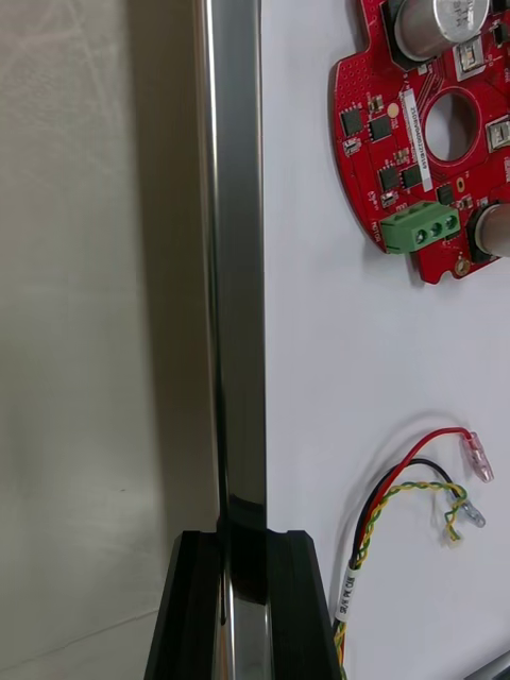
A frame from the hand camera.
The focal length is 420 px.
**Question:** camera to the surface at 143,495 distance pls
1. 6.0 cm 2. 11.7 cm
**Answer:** 2

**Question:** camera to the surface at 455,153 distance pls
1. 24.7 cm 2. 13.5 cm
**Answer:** 2

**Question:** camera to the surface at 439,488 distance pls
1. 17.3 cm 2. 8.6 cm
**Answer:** 1

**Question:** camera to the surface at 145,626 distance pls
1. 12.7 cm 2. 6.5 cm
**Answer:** 1

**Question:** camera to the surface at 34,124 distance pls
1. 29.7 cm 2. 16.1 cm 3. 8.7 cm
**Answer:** 3

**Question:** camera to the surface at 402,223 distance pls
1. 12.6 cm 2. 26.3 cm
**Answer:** 1

